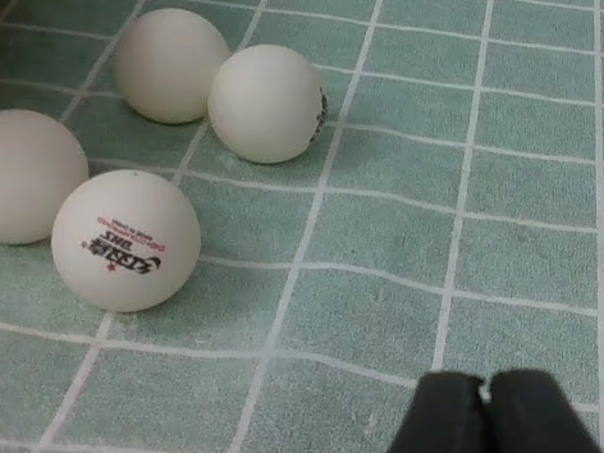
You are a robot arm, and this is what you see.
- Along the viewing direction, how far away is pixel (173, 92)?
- ~40.3 centimetres
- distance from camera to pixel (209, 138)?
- ~41.6 centimetres
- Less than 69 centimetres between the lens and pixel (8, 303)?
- yes
